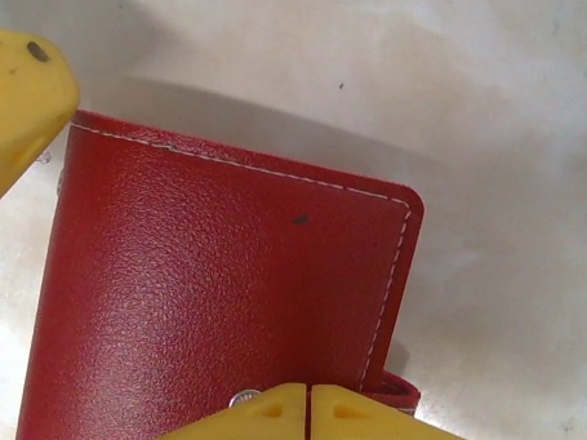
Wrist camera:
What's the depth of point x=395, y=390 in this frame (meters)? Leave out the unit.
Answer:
0.108
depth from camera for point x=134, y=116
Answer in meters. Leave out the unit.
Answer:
0.118
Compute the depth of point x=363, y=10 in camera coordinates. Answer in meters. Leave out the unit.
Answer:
0.111
